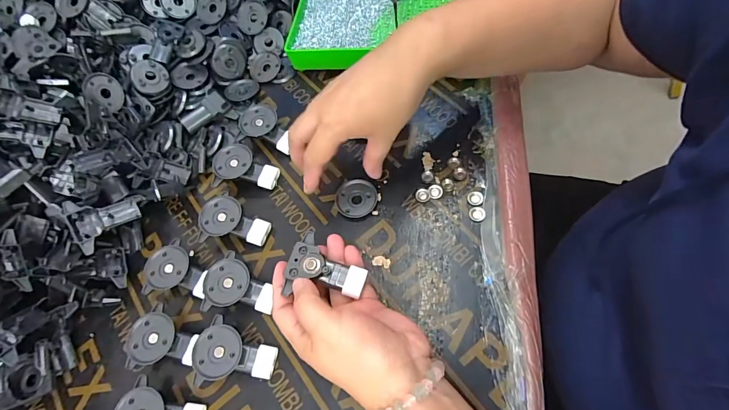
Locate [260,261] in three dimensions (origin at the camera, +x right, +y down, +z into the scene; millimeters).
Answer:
(-106, 57, 375)

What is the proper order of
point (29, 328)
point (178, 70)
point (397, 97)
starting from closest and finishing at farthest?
1. point (397, 97)
2. point (29, 328)
3. point (178, 70)

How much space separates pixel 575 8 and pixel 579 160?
0.92 m

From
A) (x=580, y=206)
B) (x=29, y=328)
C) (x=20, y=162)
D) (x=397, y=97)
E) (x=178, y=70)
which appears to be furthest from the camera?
(x=580, y=206)

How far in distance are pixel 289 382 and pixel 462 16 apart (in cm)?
33.7

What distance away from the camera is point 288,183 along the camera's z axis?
16.15 inches

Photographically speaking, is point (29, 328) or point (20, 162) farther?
point (20, 162)

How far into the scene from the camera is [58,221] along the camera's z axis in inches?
14.51

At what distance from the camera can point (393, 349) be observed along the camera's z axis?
0.25 meters

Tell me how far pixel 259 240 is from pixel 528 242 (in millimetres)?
259

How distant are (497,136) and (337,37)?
0.768 feet

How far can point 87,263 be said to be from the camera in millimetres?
373

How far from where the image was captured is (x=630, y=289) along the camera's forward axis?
0.27 meters

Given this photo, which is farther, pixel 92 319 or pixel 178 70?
pixel 178 70

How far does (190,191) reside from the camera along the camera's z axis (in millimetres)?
421

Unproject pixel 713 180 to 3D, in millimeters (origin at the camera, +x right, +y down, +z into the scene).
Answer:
(189, -13, 201)

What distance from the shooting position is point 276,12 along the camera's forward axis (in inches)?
19.17

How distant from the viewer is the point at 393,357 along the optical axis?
0.801 ft

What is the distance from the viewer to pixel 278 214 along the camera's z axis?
0.40 m

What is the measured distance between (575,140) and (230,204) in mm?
1079

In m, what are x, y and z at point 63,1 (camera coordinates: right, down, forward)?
(-0.356, -0.241, 0.438)

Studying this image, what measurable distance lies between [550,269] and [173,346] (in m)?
0.39

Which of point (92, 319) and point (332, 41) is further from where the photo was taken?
point (332, 41)
